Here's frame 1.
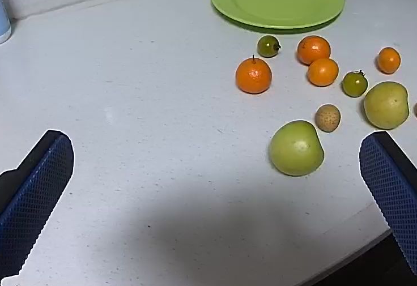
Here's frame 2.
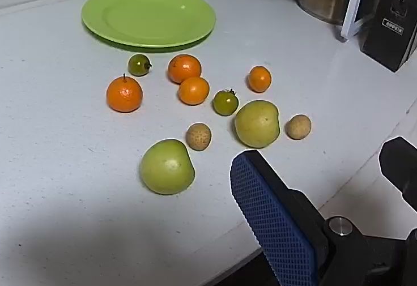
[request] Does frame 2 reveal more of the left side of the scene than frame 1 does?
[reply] no
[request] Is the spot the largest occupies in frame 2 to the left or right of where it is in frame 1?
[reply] left
